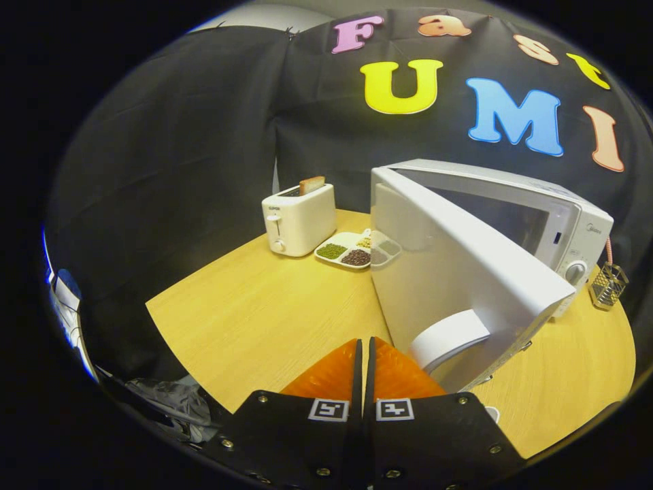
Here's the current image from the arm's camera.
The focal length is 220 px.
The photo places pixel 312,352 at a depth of 29.9 cm.
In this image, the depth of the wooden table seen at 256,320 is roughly 38.0 cm.
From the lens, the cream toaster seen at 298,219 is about 53.6 cm away.
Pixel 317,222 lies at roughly 61.1 cm from the camera.
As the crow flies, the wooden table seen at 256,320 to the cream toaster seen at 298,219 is 28.3 cm.
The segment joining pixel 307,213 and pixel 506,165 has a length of 65.8 cm.
